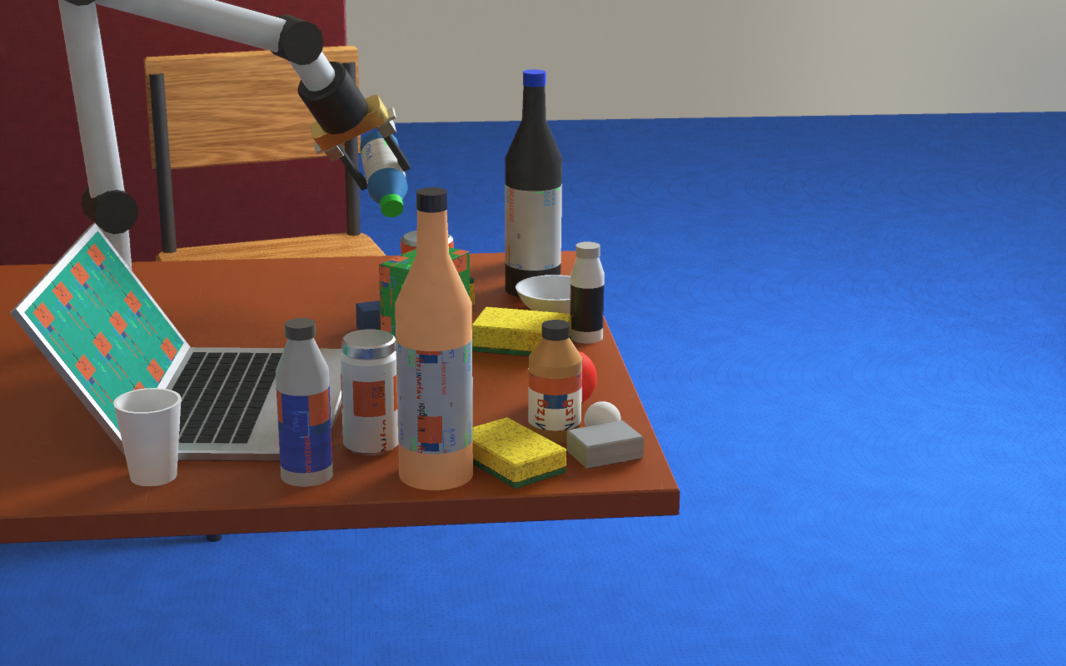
**Question:** How far into the scene is the bottle at <303, 408>, counting from the camera? Reply in plain English.
**Answer:** Estimated at 1.6 m.

**Question:** How far into the scene is the bowl at <546, 293>, counting from the camera? Reply in plain English.
**Answer:** Estimated at 2.2 m.

**Question:** How far into the scene is the laptop at <146, 350>, counting from the camera? Reply in plain English.
**Answer:** Estimated at 1.9 m.

**Question:** How far into the scene is the surface at <549, 527>, counting from the camera? Reply in plain English.
**Answer:** Estimated at 3.1 m.

**Question:** How far into the scene is the surface at <87, 241>, counting from the camera? Reply in plain English.
**Answer:** Estimated at 1.9 m.

**Question:** How far into the scene is the surface at <575, 418>, counting from the camera? Reply in plain English.
**Answer:** Estimated at 1.7 m.

